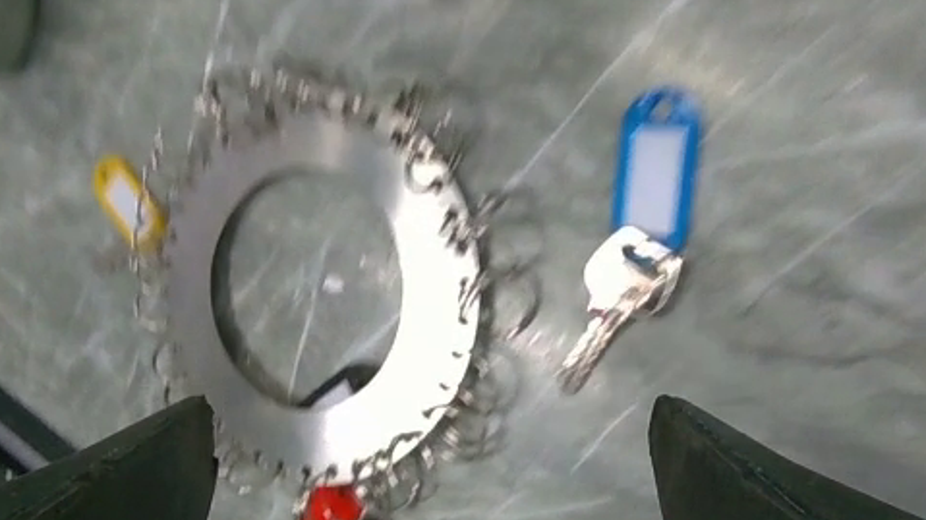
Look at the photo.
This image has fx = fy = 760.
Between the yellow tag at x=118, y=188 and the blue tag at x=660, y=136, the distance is 22.4cm.
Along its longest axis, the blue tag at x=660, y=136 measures 4.2cm.
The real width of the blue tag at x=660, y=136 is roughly 2.2cm.
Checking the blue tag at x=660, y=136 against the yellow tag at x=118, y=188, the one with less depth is the blue tag.
